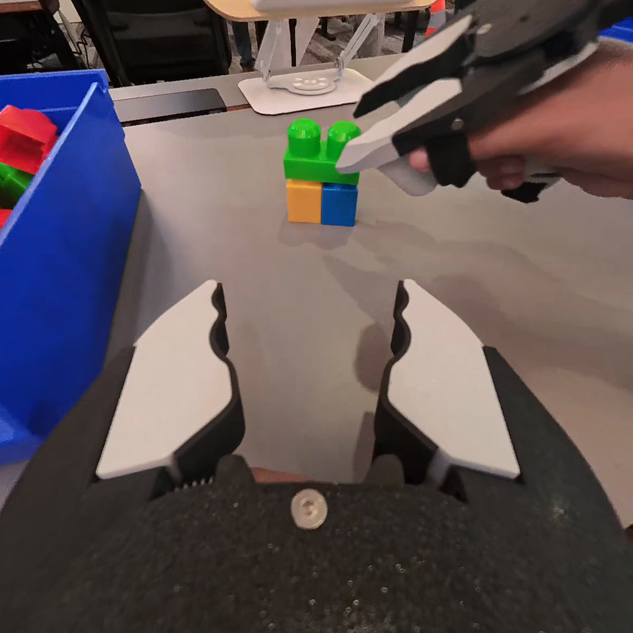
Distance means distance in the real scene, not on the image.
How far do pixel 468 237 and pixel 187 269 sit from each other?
0.831ft

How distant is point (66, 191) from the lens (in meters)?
0.168

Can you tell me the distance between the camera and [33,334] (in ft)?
0.435

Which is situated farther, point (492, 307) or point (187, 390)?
point (492, 307)

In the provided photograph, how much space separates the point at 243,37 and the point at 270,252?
330.1 cm

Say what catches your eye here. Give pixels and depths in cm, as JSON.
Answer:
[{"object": "yellow block", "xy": [303, 201], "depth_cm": 26.4}, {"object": "green two-stud block", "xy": [316, 156], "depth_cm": 23.5}, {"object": "black strip", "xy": [169, 104], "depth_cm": 45.7}, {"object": "grey table", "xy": [227, 246], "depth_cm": 26.6}, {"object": "blue bin", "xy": [54, 215], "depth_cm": 15.4}, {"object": "blue block", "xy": [339, 205], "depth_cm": 26.3}]

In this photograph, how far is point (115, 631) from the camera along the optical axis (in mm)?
40

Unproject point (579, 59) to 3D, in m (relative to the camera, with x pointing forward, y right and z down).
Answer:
(0.129, 0.118, -0.116)

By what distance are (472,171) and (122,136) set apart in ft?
1.009

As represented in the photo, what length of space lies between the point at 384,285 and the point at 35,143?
1.048 ft

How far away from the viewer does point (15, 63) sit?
1.646 metres

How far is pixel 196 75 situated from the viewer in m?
1.339

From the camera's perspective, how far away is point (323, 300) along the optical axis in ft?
0.759

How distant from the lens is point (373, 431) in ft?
0.577

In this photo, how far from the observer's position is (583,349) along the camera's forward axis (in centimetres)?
20.7

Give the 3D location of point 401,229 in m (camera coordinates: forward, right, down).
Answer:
(0.279, 0.080, -0.084)

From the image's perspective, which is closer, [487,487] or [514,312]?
[487,487]

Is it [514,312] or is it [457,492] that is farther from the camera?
[514,312]
